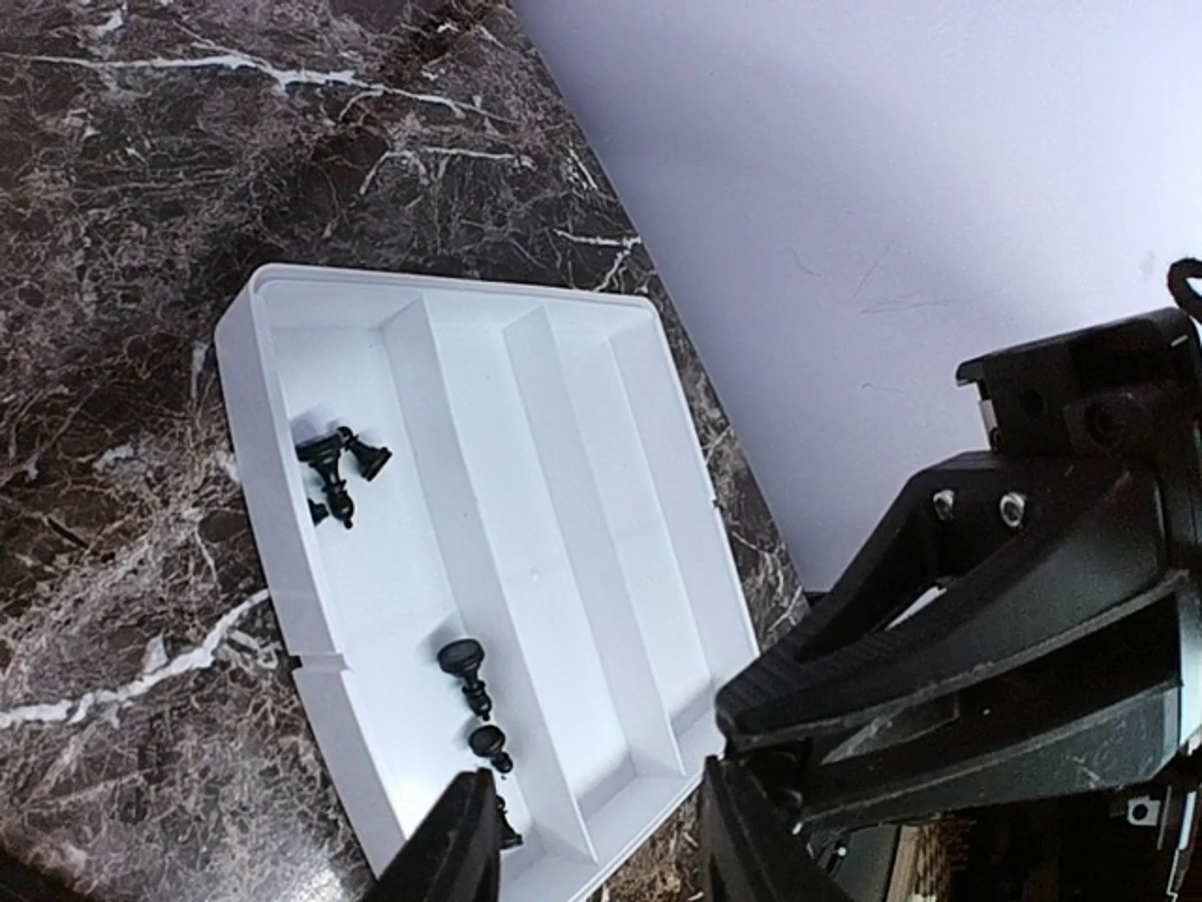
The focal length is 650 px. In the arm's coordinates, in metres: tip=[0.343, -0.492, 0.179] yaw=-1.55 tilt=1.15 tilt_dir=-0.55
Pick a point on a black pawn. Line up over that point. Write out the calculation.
Black pawn: pixel (485, 741)
Going straight down, the gripper lands at: (244, 747)
Gap right in the picture ≈ 0.099 m
Gap up in the picture ≈ 0.010 m
Picture right, in the arm's axes = (cos(yaw), sin(yaw)) = (cos(-1.55), sin(-1.55)) = (0.021, -1.000)
Picture up, in the arm's axes = (-sin(yaw), cos(yaw)) = (1.000, 0.021)
Move = gap right · picture right + gap up · picture up = 0.099 · (0.021, -1.000) + 0.010 · (1.000, 0.021) = (0.012, -0.099) m
Target = tip + move = (0.343, -0.492) + (0.012, -0.099) = (0.355, -0.591) m
Distance to move = √(0.012² + (-0.099)²) = 0.100 m
Lined up before the move (within 0.02 m)? 0.100 ≥ 0.02, so no
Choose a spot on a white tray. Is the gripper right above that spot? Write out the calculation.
White tray: pixel (539, 521)
Going straight down, the gripper lands at: (244, 747)
Gap right in the picture ≈ 0.136 m
Gap up in the picture ≈ 0.120 m
Picture right, in the arm's axes = (cos(yaw), sin(yaw)) = (cos(-1.55), sin(-1.55)) = (0.021, -1.000)
Picture up, in the arm's axes = (-sin(yaw), cos(yaw)) = (1.000, 0.021)
Move = gap right · picture right + gap up · picture up = 0.136 · (0.021, -1.000) + 0.120 · (1.000, 0.021) = (0.123, -0.133) m
Target = tip + move = (0.343, -0.492) + (0.123, -0.133) = (0.466, -0.625) m
Distance to move = √(0.123² + (-0.133)²) = 0.181 m
Lined up (within 0.02 m)? 0.181 ≥ 0.02, so no
